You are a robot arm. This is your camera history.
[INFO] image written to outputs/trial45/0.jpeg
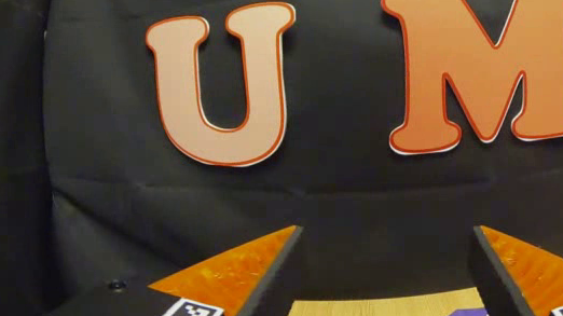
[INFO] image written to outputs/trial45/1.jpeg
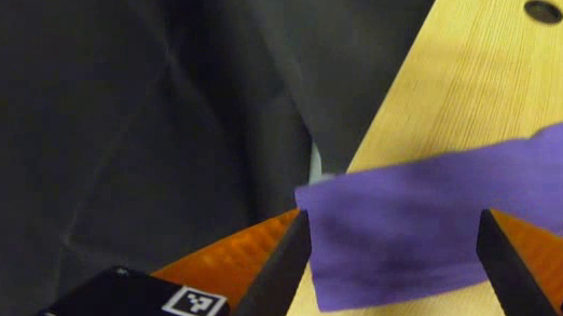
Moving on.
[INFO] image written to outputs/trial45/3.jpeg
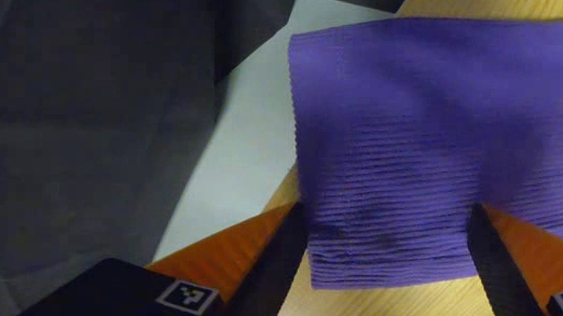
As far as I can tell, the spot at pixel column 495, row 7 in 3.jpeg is 0.12 m from the camera.
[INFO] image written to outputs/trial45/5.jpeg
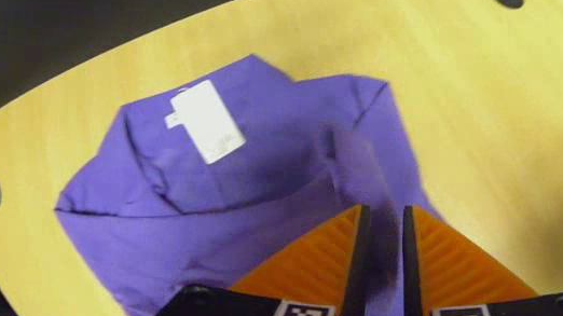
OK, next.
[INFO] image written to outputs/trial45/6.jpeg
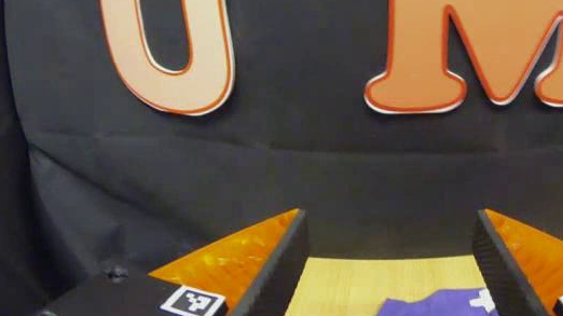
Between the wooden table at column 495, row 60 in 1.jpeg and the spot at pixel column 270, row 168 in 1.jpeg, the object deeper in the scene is the spot at pixel column 270, row 168 in 1.jpeg.
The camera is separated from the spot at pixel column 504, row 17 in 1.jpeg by 0.34 m.
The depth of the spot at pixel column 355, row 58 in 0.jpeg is 0.55 m.
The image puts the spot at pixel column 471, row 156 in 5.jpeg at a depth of 0.32 m.
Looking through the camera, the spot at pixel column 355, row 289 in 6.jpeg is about 0.62 m away.
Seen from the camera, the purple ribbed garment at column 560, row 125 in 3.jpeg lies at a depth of 0.12 m.
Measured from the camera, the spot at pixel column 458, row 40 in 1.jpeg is 0.35 m away.
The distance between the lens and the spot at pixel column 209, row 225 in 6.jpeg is 0.63 m.
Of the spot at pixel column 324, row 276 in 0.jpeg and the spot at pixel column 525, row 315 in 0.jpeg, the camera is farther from the spot at pixel column 324, row 276 in 0.jpeg.
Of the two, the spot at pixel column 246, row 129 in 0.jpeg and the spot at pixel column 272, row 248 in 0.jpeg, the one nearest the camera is the spot at pixel column 272, row 248 in 0.jpeg.
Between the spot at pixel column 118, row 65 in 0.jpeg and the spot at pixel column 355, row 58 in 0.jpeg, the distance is 0.52 m.
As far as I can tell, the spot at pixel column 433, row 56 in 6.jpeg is 0.30 m from the camera.
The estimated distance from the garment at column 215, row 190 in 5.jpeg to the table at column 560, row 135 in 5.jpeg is 0.40 m.
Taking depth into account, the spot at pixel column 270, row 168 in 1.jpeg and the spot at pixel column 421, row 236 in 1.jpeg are 0.61 m apart.
